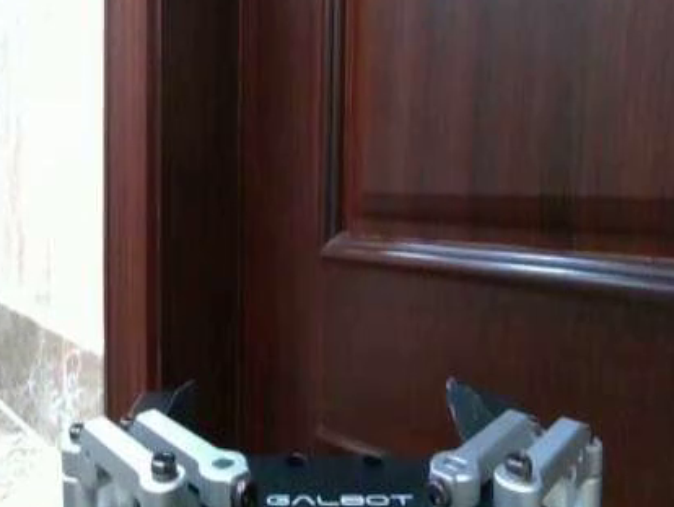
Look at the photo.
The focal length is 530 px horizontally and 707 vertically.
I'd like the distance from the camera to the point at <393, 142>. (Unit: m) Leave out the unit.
0.451
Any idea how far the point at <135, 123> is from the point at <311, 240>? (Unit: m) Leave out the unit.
0.191
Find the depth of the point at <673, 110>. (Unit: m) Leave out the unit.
0.328
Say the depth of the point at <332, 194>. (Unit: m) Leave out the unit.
0.494
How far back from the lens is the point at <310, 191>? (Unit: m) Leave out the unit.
0.510
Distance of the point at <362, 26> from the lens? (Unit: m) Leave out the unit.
0.467
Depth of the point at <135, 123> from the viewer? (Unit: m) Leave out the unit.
0.494
